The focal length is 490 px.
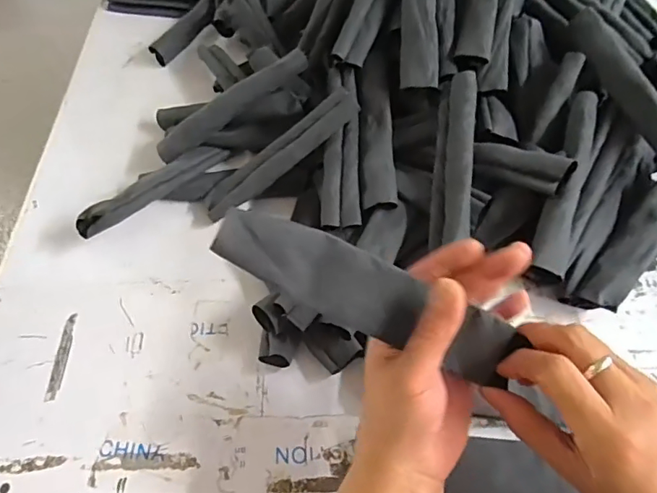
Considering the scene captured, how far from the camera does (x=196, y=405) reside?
411mm

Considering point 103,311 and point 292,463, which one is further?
point 103,311

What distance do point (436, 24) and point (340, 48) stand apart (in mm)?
97

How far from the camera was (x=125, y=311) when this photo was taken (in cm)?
45.9

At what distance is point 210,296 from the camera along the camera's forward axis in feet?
1.534

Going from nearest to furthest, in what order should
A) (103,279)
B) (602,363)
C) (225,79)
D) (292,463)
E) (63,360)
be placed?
1. (602,363)
2. (292,463)
3. (63,360)
4. (103,279)
5. (225,79)

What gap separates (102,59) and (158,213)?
279 millimetres

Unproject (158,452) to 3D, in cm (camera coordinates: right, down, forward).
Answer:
(-13.7, 16.6, 39.1)

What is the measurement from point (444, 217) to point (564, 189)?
9.8 centimetres

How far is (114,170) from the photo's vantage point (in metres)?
0.566

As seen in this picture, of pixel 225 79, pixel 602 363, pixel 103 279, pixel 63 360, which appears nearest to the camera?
pixel 602 363

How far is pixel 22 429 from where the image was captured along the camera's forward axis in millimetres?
399

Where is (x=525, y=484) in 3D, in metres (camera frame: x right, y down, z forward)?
(0.145, 0.175, 0.373)

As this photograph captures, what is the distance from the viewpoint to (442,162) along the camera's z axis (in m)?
0.455

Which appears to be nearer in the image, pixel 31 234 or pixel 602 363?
pixel 602 363

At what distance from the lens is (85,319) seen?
0.455 m

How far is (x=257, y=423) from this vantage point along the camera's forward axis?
0.405 meters

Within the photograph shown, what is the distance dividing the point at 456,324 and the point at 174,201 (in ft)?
1.189

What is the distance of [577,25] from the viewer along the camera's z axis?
0.482 meters

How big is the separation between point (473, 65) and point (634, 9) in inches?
14.12

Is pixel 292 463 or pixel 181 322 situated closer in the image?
pixel 292 463

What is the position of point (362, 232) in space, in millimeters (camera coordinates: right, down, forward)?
(30, -13, 452)

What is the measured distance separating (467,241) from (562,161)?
0.173 metres
